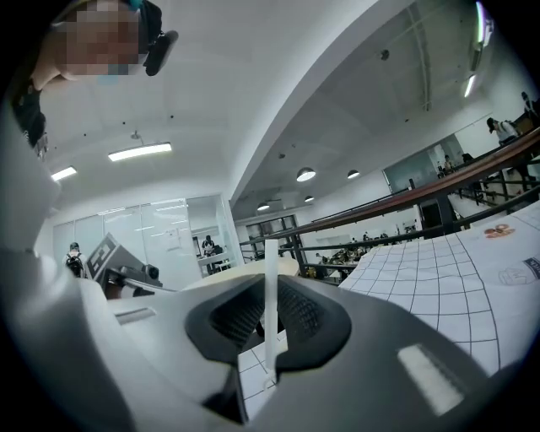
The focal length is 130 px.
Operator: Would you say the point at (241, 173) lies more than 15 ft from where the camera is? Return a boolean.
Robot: false
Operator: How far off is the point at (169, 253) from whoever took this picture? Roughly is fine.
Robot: around 7 ft
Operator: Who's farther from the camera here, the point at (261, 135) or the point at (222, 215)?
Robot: the point at (222, 215)
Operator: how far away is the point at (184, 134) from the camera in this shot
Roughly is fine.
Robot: around 7 ft
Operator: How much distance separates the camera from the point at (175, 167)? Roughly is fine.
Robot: around 9 ft
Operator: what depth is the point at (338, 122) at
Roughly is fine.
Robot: around 10 ft
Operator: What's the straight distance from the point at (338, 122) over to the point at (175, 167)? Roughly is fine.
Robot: around 15 ft
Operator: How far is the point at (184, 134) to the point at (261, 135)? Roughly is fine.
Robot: around 7 ft
